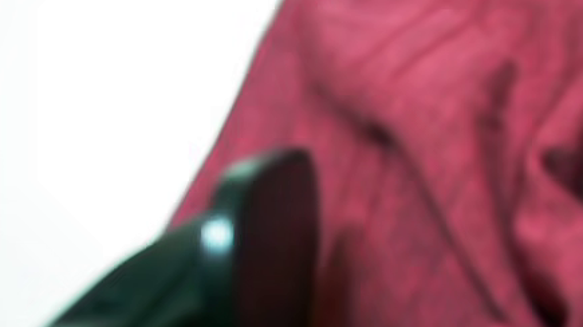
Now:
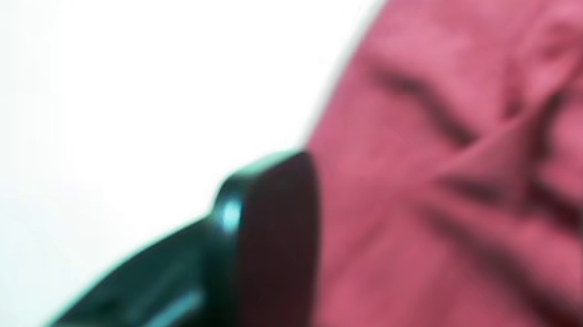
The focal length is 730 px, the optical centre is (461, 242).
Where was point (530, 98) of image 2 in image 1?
hidden
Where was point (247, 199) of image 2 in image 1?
on the gripper
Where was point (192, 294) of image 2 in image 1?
on the gripper
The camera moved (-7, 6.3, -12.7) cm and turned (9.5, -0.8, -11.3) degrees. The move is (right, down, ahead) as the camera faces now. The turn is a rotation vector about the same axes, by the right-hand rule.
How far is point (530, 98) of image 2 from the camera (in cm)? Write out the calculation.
In image 1: hidden, so can't triangulate
Depth: about 24.8 cm
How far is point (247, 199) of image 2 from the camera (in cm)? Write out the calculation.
In image 1: it moves with the camera, so can't triangulate
Depth: about 8.8 cm
